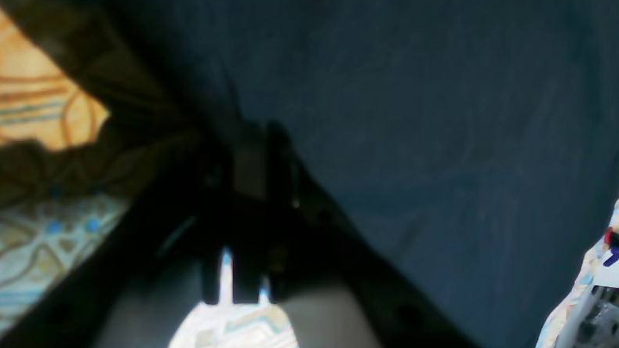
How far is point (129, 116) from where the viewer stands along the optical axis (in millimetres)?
91

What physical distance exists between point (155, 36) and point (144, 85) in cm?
1.1

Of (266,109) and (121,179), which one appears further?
(266,109)

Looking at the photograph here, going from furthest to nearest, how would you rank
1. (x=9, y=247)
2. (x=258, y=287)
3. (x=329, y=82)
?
(x=329, y=82) > (x=258, y=287) > (x=9, y=247)

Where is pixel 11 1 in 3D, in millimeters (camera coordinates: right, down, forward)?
(-52, -30, 68)

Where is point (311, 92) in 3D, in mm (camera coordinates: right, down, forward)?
(0, -24, 128)

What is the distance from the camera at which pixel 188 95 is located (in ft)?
0.306

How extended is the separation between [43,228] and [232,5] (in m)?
0.066

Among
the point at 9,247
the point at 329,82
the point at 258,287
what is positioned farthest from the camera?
the point at 329,82

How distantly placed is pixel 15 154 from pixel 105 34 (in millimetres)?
30

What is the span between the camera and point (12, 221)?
7.8 centimetres

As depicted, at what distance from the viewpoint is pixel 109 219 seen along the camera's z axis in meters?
0.095

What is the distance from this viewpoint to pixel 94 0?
0.078 m

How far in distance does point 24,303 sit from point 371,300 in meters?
0.075

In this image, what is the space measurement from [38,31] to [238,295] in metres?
0.071

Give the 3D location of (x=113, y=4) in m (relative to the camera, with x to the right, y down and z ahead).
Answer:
(-0.039, -0.034, 0.080)

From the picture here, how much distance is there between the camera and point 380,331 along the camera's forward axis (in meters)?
0.064

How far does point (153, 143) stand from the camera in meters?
0.094

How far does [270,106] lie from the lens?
11.8 centimetres

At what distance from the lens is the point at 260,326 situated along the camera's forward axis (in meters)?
0.156

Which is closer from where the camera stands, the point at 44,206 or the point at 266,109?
the point at 44,206

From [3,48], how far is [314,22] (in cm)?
7.8
